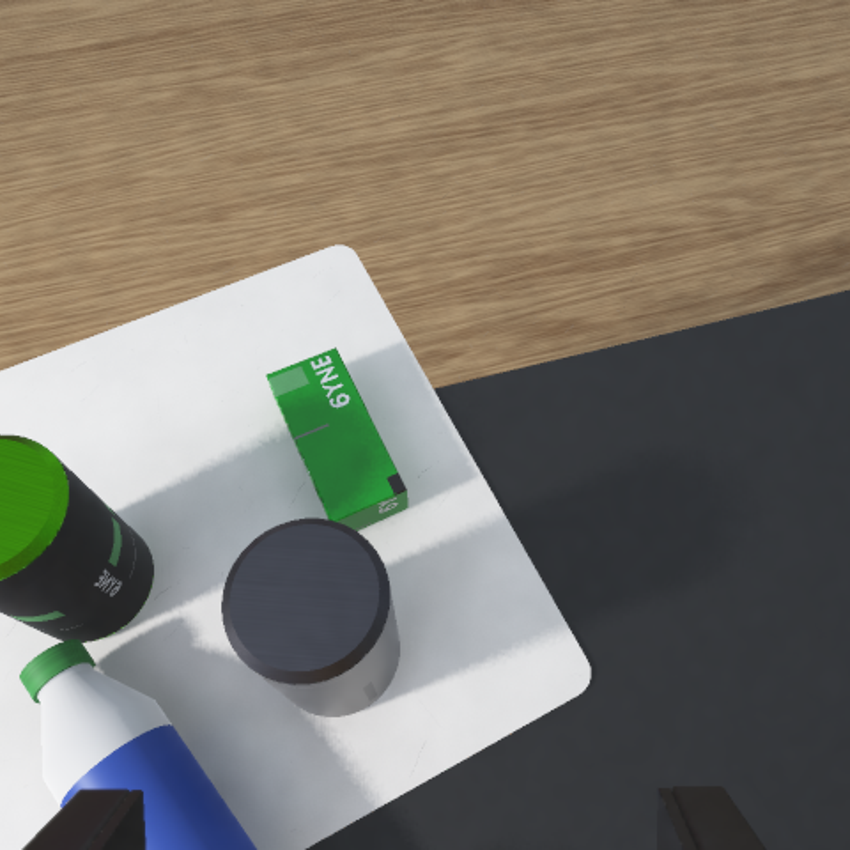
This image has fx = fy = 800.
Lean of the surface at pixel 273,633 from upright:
90°
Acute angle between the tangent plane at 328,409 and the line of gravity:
90°
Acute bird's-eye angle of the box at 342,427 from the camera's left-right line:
65°
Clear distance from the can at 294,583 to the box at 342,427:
3 centimeters
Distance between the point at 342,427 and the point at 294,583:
15 centimeters
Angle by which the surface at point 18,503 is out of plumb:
90°
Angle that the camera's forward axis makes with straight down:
26°
